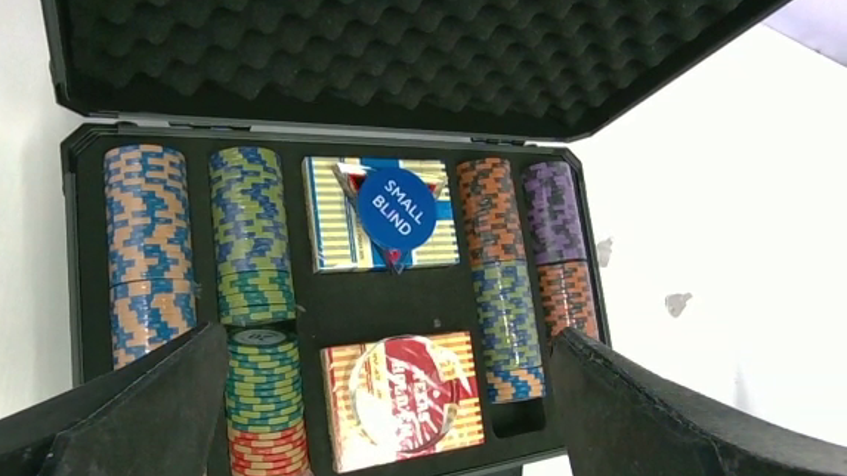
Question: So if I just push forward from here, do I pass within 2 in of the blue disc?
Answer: nope

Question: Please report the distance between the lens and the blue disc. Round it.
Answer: 13 in

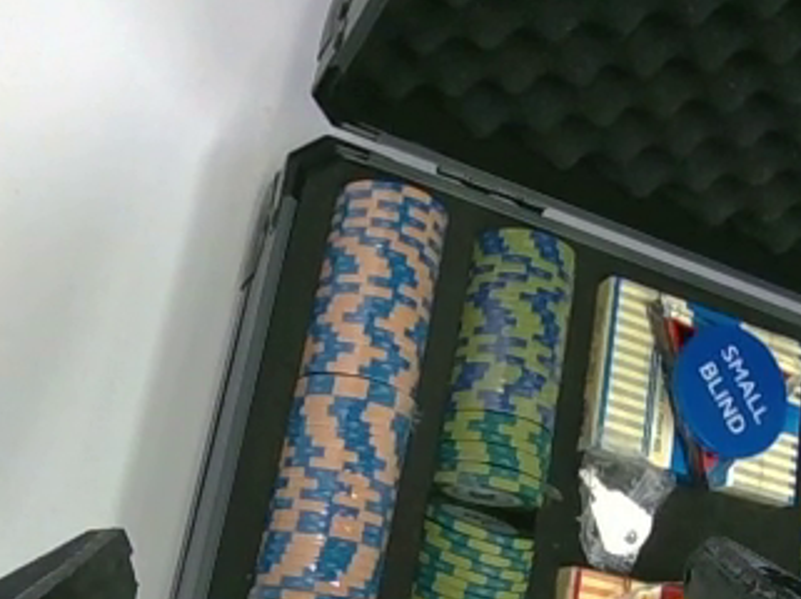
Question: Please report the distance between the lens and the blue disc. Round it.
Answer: 14 in

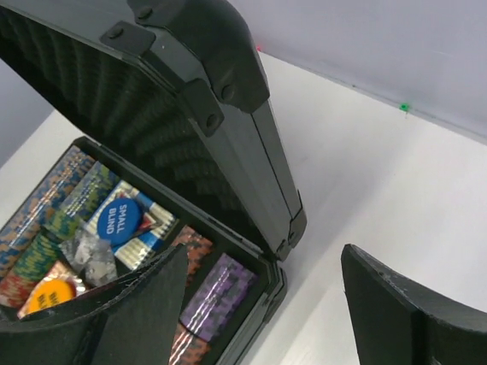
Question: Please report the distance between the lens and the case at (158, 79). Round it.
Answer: 5 in

